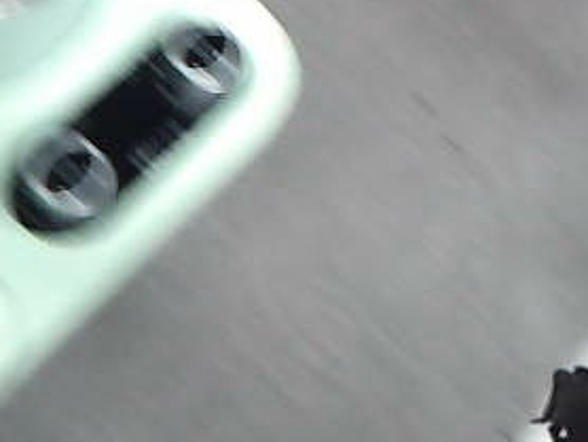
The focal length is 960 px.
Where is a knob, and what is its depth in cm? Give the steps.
Location: (66, 176)
Edges: (24, 223), (98, 150)
Apparent span = √((98 - 24)² + (223 - 150)²) = 104 px
Real span ≈ 4.4 cm
Depth = focal length × real span / apparent span = 960 × 4.4 / 104 = 40.6 cm
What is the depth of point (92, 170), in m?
0.403
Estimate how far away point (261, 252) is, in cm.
48.3
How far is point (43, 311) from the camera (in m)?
0.395
